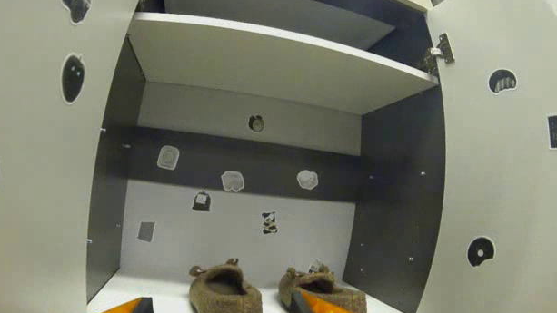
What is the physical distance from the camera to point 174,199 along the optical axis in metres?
0.572

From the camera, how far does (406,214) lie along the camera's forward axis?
0.532m

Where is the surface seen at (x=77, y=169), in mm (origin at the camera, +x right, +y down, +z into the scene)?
(-195, 13, 236)

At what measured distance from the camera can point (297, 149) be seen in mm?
669

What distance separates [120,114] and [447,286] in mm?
619

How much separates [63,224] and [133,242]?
370 millimetres

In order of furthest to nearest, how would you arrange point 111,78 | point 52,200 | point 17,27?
1. point 111,78
2. point 52,200
3. point 17,27

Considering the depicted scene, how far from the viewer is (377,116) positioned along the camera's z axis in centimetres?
66.4

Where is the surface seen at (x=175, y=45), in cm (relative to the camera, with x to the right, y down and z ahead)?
(-15.9, -20.8, 42.2)

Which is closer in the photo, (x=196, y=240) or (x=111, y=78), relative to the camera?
(x=111, y=78)

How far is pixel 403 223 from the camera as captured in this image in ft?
1.747

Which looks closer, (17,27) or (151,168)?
(17,27)

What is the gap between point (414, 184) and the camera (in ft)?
1.722

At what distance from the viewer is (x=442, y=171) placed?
1.481ft

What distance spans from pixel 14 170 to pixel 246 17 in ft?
1.962

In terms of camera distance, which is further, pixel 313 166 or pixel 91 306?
pixel 313 166

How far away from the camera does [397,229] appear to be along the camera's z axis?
54.6cm

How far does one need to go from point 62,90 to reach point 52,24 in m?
0.066

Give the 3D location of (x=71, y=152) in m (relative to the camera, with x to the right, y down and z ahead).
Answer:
(-0.188, -0.006, 0.217)

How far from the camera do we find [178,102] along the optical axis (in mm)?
589

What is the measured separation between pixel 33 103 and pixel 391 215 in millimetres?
623

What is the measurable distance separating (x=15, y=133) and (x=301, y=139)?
1.934 ft

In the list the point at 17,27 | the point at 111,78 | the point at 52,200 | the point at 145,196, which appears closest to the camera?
the point at 17,27
